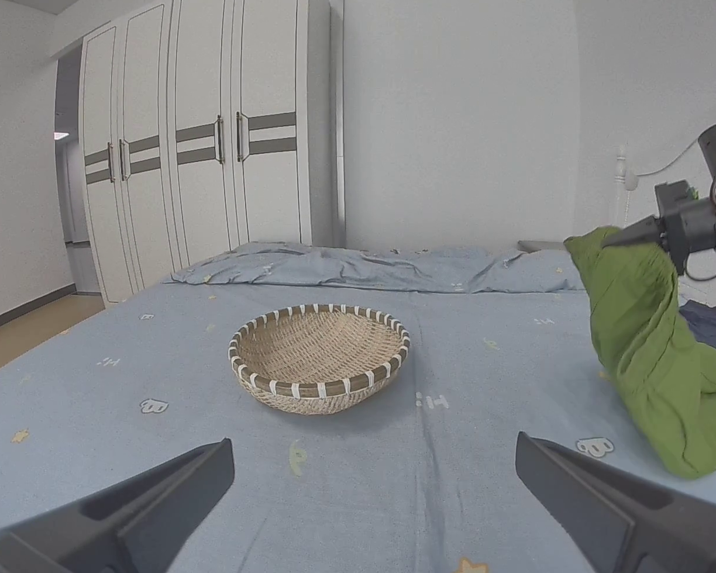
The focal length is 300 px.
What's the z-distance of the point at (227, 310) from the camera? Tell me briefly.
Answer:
From the viewpoint of this photo, the point at (227, 310) is 766 mm away.
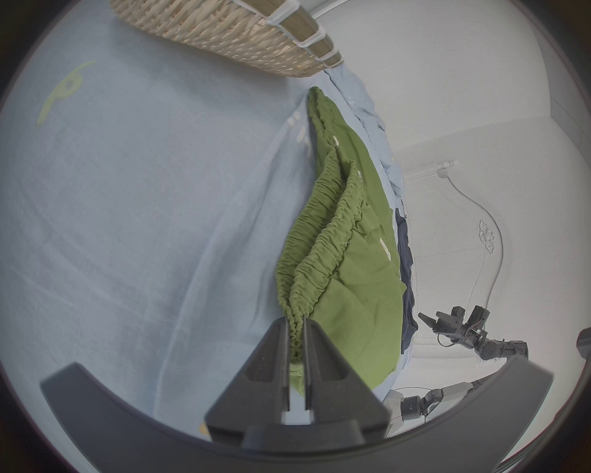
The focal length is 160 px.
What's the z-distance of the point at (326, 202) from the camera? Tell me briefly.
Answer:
From the viewpoint of this photo, the point at (326, 202) is 116 mm away.
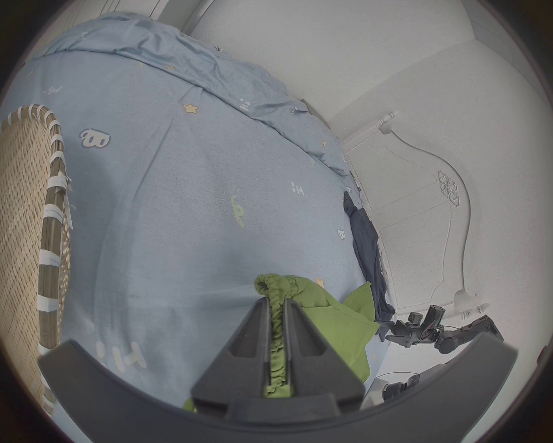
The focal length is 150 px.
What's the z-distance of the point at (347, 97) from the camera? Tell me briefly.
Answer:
From the viewpoint of this photo, the point at (347, 97) is 1153 mm away.
